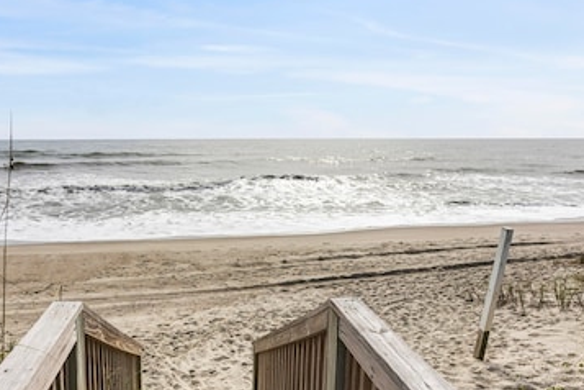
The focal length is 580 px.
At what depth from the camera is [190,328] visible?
8317mm

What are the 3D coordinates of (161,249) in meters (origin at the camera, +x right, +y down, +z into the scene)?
(-3.09, 1.30, 13.24)

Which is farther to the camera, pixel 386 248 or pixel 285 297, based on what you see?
pixel 386 248

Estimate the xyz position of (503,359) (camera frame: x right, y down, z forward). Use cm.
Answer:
(216, 172, 643)

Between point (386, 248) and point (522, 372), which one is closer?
point (522, 372)

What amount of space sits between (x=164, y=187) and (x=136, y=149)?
3729cm

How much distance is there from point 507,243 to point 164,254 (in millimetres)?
8213

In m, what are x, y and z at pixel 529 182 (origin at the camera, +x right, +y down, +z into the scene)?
(12.64, -0.66, 33.76)

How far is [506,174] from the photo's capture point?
39.8 meters

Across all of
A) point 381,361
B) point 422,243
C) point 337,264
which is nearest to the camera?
point 381,361

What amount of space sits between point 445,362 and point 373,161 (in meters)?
48.8

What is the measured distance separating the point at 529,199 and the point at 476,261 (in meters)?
14.6

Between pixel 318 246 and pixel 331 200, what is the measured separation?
10147 millimetres

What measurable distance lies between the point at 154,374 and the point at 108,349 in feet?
11.5

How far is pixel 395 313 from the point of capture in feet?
29.0

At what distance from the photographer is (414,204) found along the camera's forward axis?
23739 millimetres

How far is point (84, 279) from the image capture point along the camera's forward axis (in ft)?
34.9

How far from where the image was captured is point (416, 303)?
30.7 ft

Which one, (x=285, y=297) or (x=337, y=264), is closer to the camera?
(x=285, y=297)

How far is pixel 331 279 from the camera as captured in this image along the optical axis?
11.2 meters

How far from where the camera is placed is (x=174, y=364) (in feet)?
22.7

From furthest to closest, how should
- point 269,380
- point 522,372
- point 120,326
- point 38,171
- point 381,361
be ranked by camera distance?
1. point 38,171
2. point 120,326
3. point 522,372
4. point 269,380
5. point 381,361

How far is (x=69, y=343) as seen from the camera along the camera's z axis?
2192 mm
